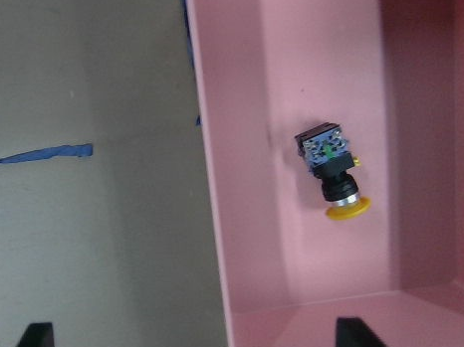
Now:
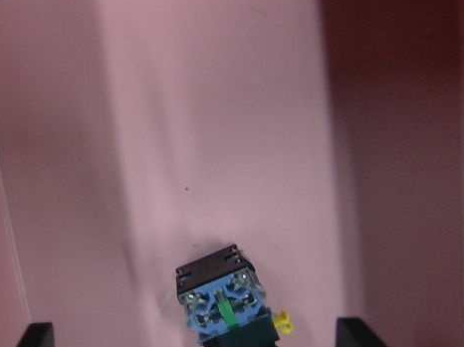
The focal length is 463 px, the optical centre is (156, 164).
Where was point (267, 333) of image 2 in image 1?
[348, 163]
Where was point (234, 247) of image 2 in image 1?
[328, 122]
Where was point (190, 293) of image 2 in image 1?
[308, 141]
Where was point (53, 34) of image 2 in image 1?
[234, 4]
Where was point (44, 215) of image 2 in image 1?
[223, 105]
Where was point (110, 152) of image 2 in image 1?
[261, 69]
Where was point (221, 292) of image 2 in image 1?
[325, 140]
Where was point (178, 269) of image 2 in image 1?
[296, 136]
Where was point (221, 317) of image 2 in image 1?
[324, 154]
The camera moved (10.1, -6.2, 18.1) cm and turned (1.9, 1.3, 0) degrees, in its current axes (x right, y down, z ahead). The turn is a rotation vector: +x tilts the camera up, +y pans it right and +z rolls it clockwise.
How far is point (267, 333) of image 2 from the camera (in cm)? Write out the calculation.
In image 1: (348, 163)
Lens distortion: small
With the camera's turn undone = (348, 163) rotated by (-1.9, -1.3, 0) degrees = (336, 178)
Parallax in y = 178 - 333 = -155 px
Pixels from centre = 178 - 164 = 14 px
Depth = (focal length · move down - pixels from centre · move ahead) / parallax = (463 · (-6.2) - 14 · 18.1) / (-155) = (-2870.6 - 253.4) / (-155) = -3124 / (-155) = 20.2 cm
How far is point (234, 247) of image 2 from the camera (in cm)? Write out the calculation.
In image 1: (328, 122)
Lens distortion: small
With the camera's turn undone = (328, 122) rotated by (-1.9, -1.3, 0) degrees = (316, 138)
Parallax in y = 138 - 247 = -109 px
Pixels from centre = 138 - 164 = -26 px
Depth = (focal length · move down - pixels from centre · move ahead) / parallax = (463 · (-6.2) - (-26) · 18.1) / (-109) = (-2870.6 - (-470.6)) / (-109) = -2400 / (-109) = 22.0 cm
